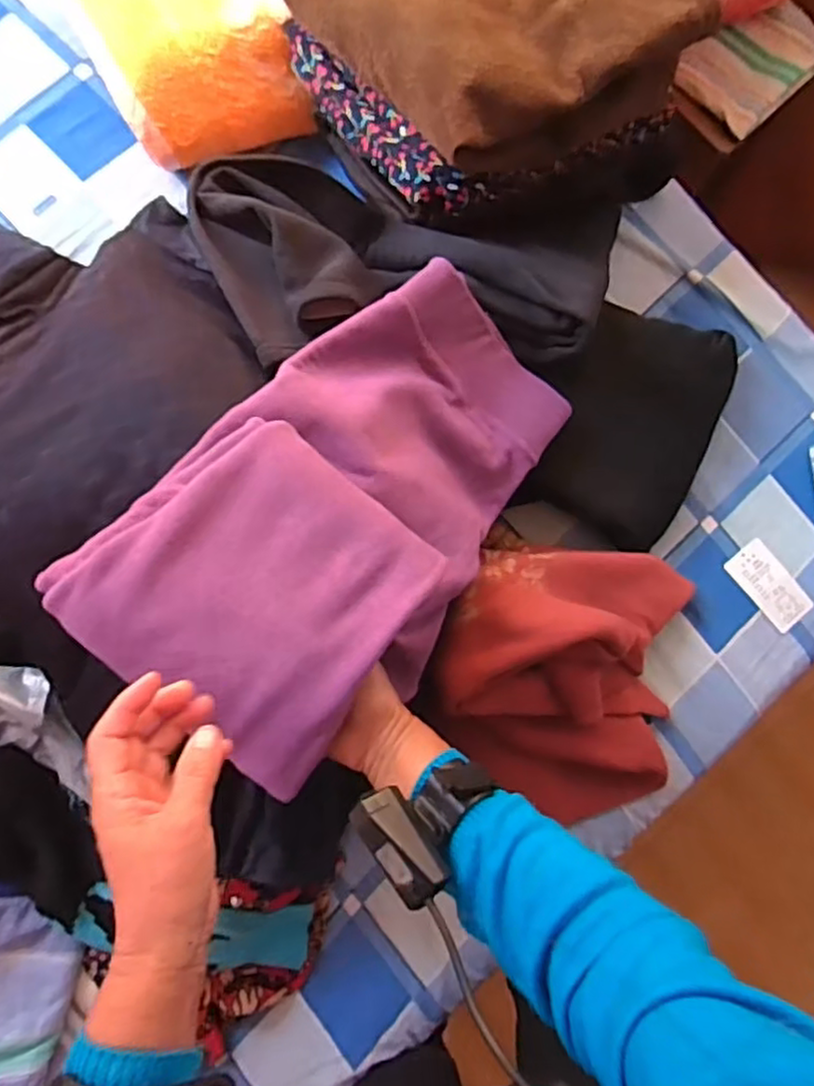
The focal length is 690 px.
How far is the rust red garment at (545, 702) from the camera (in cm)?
71.8
